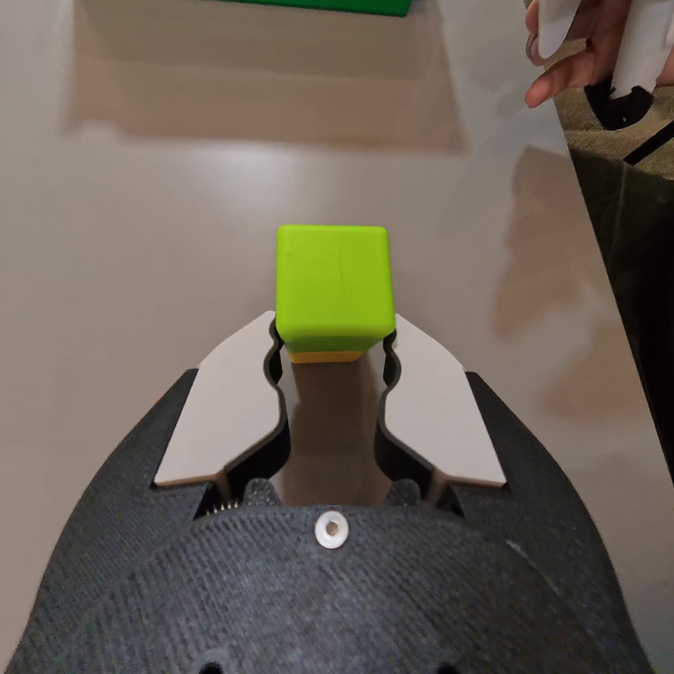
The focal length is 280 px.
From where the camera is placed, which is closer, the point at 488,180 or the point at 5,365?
the point at 5,365

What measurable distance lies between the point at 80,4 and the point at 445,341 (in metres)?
0.37

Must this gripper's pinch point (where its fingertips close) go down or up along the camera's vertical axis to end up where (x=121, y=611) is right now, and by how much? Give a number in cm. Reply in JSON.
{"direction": "down", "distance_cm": 4.9}

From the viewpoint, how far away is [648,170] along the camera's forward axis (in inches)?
47.34

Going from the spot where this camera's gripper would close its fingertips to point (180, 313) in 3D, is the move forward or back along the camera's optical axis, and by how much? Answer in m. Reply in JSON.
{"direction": "forward", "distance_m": 0.030}

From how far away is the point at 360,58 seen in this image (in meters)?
0.23

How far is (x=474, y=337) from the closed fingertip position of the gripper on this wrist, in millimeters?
105

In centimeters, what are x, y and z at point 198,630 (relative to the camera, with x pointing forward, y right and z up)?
(4.0, -1.9, -4.1)

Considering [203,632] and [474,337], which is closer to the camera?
[203,632]

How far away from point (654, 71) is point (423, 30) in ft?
0.57

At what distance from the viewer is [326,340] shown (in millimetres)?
109

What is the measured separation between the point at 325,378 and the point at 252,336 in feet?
0.25

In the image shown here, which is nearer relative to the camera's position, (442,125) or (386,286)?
(386,286)

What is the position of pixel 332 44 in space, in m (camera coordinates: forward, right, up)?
(0.231, -0.004, 0.239)

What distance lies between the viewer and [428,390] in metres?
0.08

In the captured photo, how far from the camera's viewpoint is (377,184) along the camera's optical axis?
20.8 centimetres

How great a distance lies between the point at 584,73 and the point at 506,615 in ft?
1.00

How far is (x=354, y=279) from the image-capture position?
0.341ft

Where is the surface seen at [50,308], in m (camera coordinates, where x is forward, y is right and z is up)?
(0.167, -0.169, 0.017)

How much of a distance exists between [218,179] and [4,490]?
0.21 meters

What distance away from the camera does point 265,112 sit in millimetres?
211

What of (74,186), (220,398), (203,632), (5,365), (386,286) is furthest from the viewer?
(74,186)

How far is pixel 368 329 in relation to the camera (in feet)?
0.33

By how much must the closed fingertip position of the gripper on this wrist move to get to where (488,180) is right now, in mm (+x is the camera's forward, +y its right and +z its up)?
(74, 119, 111)

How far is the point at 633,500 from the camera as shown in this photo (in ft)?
0.58

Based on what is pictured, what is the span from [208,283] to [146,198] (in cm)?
7.4

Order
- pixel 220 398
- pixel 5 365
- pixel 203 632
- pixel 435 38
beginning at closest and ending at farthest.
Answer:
1. pixel 203 632
2. pixel 220 398
3. pixel 5 365
4. pixel 435 38
